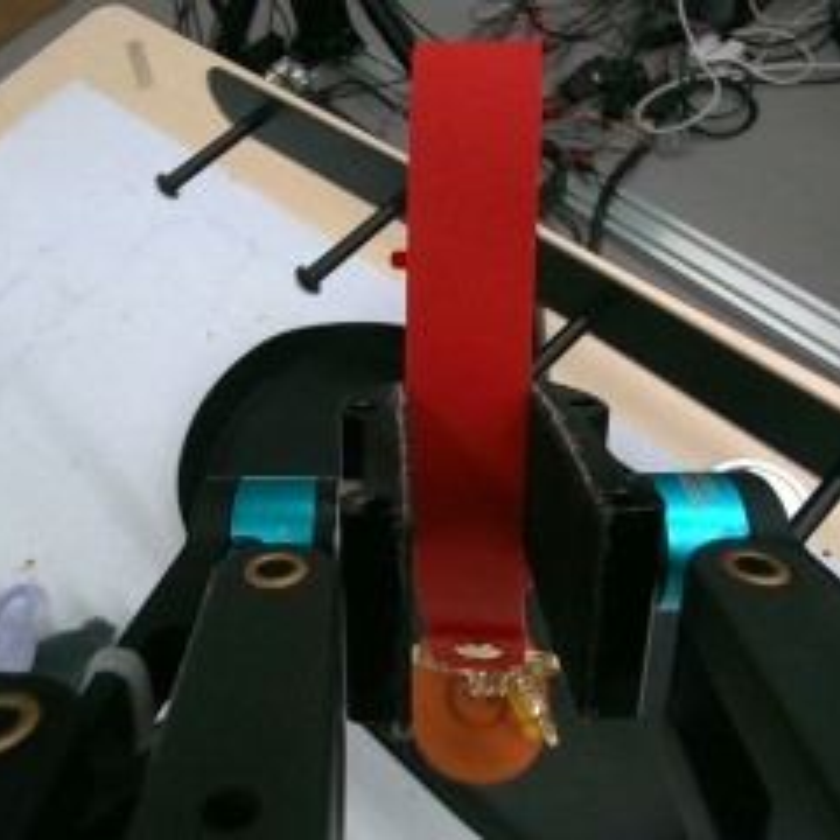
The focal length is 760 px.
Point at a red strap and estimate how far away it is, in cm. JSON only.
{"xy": [477, 78], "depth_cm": 8.9}
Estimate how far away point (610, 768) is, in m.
0.303
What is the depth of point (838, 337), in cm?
105.9
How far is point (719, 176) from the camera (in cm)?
123.0
